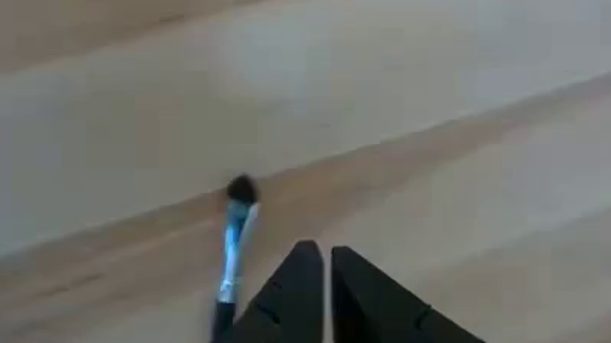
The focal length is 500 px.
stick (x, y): [233, 248]
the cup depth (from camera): Cup not found.
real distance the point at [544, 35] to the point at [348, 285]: 0.102 m.
